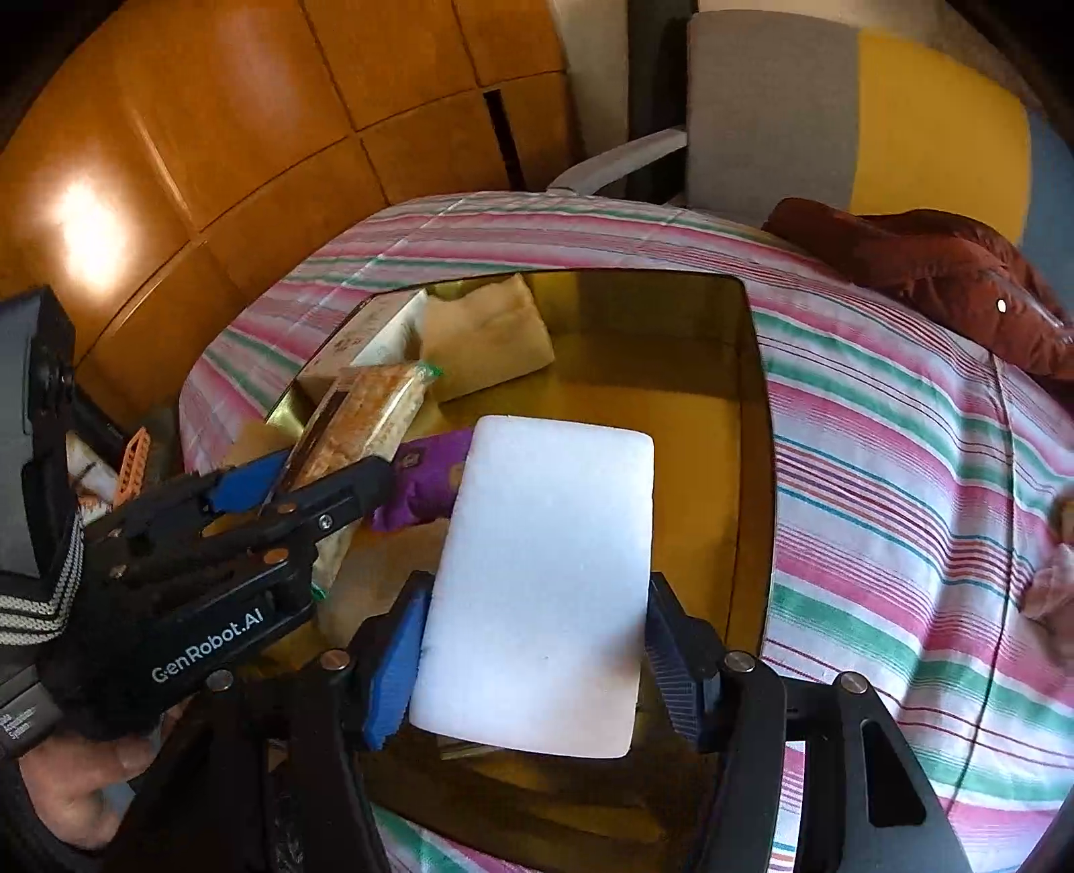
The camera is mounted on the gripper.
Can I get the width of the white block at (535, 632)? 5.6 centimeters
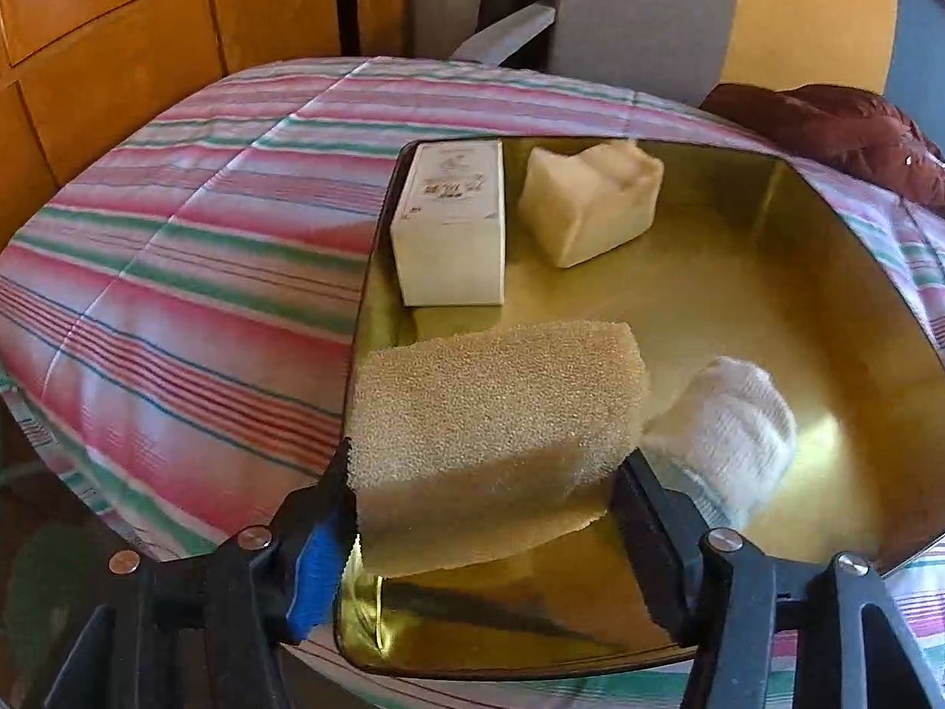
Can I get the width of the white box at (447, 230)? 5.1 centimeters
